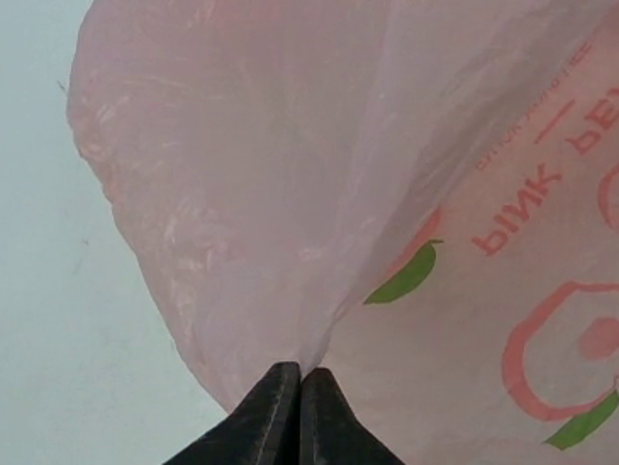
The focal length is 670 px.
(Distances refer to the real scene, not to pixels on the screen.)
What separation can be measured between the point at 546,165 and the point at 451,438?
0.478 ft

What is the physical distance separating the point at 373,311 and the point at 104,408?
0.20 meters

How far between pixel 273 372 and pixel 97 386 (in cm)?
34.5

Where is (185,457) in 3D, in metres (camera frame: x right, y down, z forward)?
(-0.017, 0.030, 0.088)

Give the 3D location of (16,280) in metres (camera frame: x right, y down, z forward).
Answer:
(-0.211, 0.035, 0.484)

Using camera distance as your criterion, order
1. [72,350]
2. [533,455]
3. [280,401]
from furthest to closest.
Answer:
1. [72,350]
2. [533,455]
3. [280,401]

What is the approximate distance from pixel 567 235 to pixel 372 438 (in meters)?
0.27

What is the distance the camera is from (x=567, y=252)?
0.33m

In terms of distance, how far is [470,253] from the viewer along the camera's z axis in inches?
13.37

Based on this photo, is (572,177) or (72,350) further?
(72,350)

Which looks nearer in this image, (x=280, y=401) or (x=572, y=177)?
(x=280, y=401)

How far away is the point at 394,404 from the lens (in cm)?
34.3

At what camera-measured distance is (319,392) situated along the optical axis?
0.385 ft

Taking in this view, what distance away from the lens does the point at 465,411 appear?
33.4 centimetres

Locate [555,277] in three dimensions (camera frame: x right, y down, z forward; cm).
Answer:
(12.4, 2.3, 33.0)

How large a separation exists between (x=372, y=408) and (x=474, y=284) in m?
0.08

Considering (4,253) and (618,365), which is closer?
(618,365)

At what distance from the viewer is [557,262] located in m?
0.33

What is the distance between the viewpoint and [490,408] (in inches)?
13.03

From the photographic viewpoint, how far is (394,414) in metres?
0.34

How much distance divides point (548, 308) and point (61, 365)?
1.050 feet

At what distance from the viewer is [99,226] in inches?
18.69

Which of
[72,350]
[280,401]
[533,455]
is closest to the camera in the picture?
[280,401]
